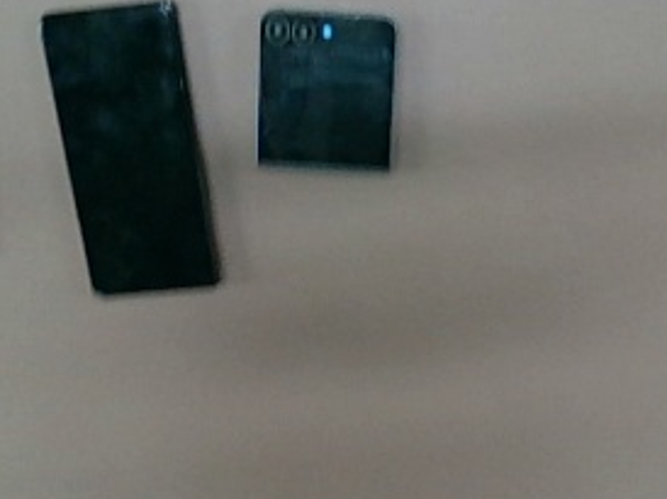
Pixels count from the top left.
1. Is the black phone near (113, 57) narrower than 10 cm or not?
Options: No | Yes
Yes
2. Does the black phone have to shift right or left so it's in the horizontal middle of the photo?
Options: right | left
right
